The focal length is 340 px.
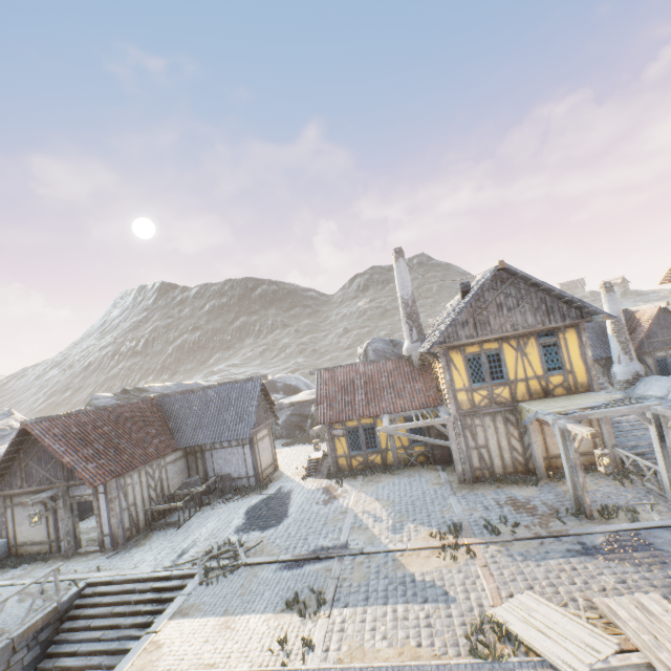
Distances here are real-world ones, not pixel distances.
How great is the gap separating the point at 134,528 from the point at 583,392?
2016cm

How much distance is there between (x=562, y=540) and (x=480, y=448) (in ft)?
16.1

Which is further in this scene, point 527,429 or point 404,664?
point 527,429

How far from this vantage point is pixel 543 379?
551 inches

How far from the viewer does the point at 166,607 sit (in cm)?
1062

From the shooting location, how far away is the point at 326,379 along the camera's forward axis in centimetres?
2025

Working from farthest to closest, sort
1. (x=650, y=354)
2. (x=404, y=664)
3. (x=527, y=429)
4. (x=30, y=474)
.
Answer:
(x=650, y=354) → (x=30, y=474) → (x=527, y=429) → (x=404, y=664)

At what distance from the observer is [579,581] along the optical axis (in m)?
7.96

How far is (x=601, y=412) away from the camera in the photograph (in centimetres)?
1080

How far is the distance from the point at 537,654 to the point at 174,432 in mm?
18579

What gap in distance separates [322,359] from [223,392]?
5657 cm

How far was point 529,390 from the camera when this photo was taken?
14039 millimetres

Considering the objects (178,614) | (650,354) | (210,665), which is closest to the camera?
(210,665)

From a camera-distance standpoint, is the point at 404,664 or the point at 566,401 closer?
the point at 404,664

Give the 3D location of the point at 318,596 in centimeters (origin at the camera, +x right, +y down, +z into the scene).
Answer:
(-46, 698, 898)

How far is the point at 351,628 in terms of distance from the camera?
7793mm

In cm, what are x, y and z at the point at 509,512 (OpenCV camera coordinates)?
(596, 607, 1152)

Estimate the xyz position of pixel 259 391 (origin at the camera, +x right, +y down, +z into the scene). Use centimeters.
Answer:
(-451, 333, 1989)

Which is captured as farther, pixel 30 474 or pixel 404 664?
pixel 30 474

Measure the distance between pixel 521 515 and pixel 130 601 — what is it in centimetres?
1328

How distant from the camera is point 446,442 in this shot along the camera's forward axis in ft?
47.9

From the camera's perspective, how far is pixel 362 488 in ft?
52.4

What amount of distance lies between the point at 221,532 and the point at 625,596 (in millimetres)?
13175
